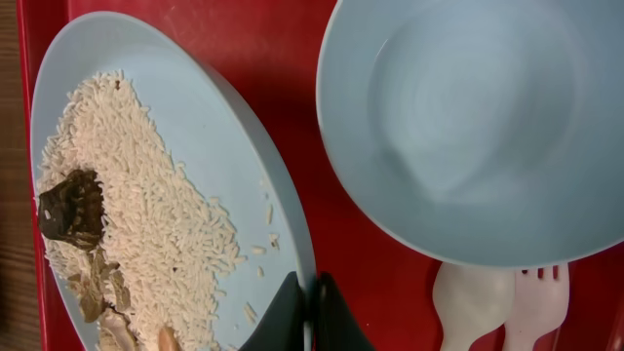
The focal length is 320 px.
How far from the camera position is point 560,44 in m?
0.13

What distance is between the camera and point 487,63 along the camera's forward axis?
0.14 m

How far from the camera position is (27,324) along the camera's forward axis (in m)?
0.22

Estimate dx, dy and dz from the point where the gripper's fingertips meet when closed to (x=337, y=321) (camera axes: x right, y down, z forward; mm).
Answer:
(6, -4, -31)

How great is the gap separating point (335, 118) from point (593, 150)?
0.343 feet

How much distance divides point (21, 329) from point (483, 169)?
315 mm

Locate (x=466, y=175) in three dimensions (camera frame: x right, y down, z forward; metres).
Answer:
(0.071, -0.001, 0.145)

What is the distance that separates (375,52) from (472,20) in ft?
0.14

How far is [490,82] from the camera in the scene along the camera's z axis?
0.452ft

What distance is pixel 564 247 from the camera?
0.10m

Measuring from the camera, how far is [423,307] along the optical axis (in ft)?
0.54

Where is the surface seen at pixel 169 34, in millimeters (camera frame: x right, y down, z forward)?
(-75, -75, 165)

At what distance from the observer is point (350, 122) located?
138 mm

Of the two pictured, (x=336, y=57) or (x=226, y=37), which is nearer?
(x=336, y=57)

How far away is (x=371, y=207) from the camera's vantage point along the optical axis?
115mm

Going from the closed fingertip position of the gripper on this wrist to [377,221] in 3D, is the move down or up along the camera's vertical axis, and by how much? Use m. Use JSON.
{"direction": "up", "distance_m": 0.018}

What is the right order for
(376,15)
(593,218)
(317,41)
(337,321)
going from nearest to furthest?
1. (337,321)
2. (593,218)
3. (376,15)
4. (317,41)

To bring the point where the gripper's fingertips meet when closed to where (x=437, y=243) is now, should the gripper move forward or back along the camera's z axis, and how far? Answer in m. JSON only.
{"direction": "forward", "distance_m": 0.020}

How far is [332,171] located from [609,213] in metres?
0.11

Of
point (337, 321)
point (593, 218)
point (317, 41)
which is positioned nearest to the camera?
point (337, 321)

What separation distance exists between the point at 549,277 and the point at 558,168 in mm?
49

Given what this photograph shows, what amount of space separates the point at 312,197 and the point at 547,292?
0.382 feet

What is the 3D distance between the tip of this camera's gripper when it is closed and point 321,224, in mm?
71

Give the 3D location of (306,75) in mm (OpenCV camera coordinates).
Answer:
(-3, -49, 154)

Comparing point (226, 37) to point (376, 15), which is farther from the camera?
point (226, 37)

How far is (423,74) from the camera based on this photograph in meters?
0.14
